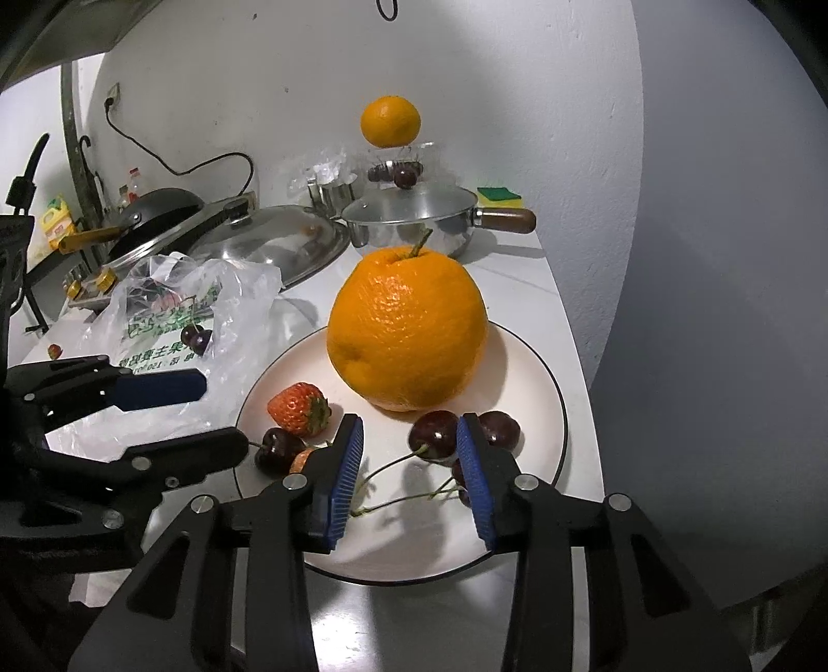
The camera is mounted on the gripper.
How wide do my fingers need to spread to hold the large orange at pixel 409,323? (Unit: inches) Return JSON.

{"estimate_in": 3.2}

The large orange at pixel 409,323 and the small orange at pixel 389,122: which of them is farther from the lens? Return JSON.

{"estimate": "small orange"}

